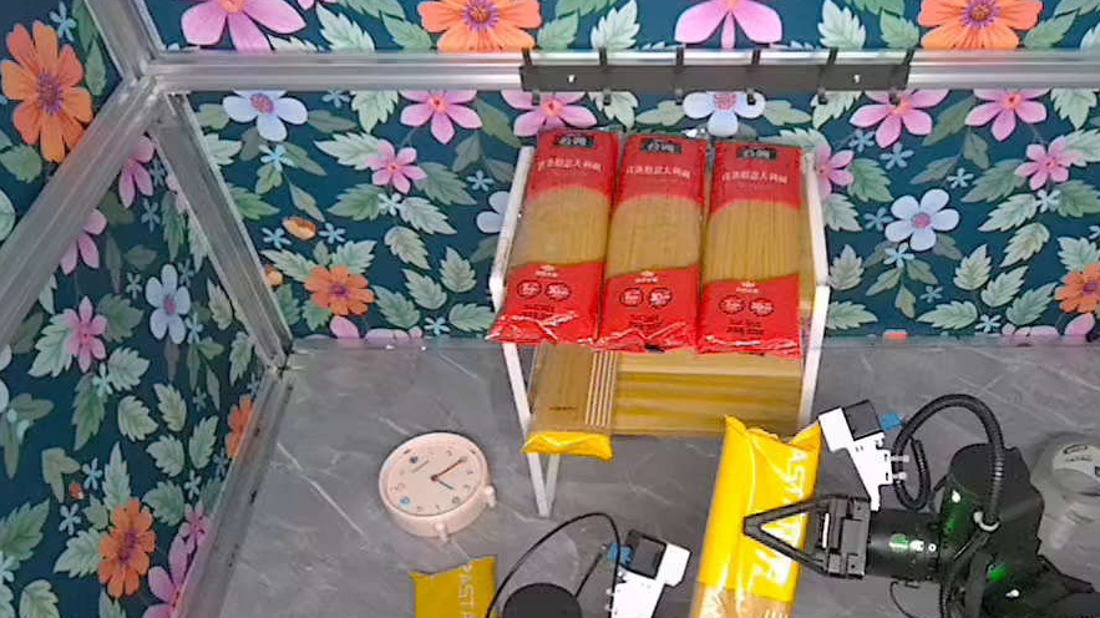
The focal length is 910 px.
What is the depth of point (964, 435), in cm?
114.0
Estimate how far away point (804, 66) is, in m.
0.942
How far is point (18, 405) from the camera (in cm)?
80.3
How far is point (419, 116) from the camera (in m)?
1.012
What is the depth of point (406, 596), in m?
0.996
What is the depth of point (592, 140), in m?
0.905
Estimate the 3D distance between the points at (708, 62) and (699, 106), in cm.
5.6
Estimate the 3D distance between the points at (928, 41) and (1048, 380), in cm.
48.2
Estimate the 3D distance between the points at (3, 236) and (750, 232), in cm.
64.2
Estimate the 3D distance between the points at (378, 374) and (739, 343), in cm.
65.1
